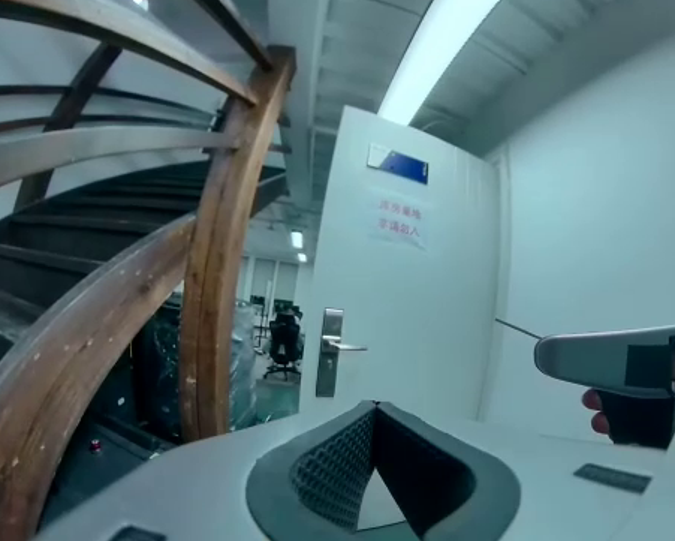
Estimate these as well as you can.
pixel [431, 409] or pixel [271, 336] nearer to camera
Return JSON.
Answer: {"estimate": "pixel [431, 409]"}
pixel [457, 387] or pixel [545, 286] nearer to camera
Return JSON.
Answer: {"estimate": "pixel [545, 286]"}
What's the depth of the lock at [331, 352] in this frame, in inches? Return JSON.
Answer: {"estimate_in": 30.5}
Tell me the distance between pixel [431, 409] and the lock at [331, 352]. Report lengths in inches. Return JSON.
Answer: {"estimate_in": 20.9}
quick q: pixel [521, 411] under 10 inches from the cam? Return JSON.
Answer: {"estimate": false}
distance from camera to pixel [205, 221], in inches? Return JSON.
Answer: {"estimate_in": 29.9}
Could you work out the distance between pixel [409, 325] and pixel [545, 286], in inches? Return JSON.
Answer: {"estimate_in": 23.3}
